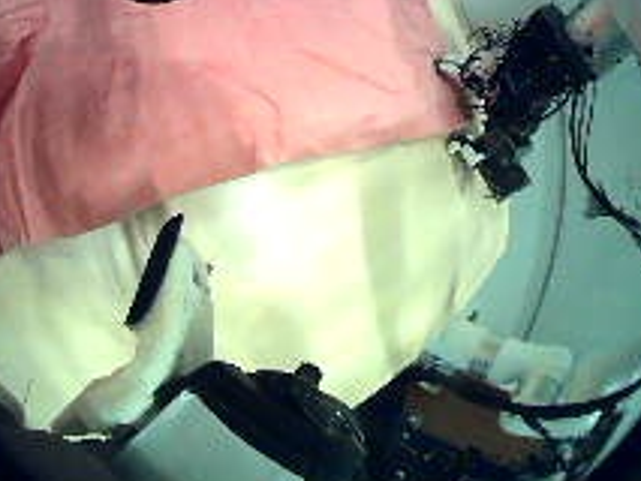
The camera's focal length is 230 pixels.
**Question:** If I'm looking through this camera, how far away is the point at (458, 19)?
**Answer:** Around 25.0 centimetres.

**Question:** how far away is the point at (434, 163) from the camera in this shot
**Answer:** Around 26.9 centimetres.

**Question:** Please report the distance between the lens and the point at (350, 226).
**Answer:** Around 21.5 centimetres.

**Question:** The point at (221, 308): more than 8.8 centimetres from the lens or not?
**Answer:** Yep.

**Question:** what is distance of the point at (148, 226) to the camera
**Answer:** Around 12.5 centimetres.

